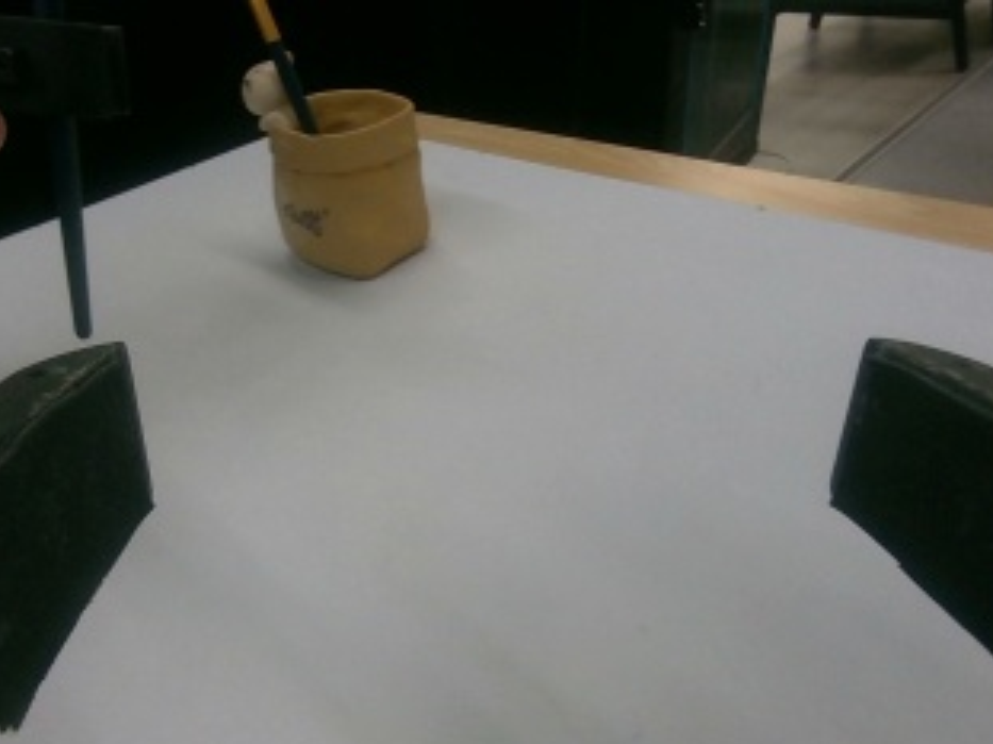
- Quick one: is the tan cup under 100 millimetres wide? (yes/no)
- Yes.
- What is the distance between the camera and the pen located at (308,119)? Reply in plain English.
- I'd estimate 336 millimetres.
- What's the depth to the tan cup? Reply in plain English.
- About 328 millimetres.
